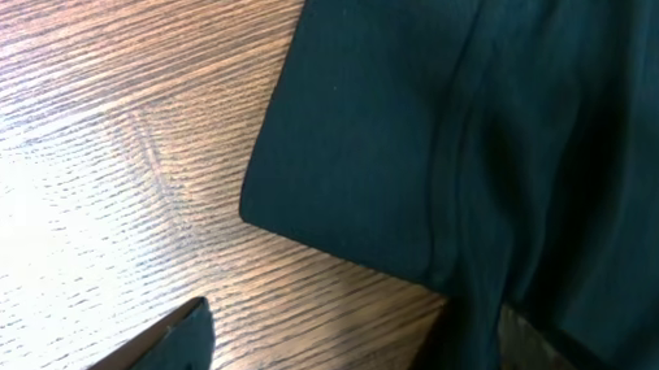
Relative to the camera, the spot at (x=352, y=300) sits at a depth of 14.5 cm.
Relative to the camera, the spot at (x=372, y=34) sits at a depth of 14.3 cm.
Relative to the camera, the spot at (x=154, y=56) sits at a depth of 13.6 cm.
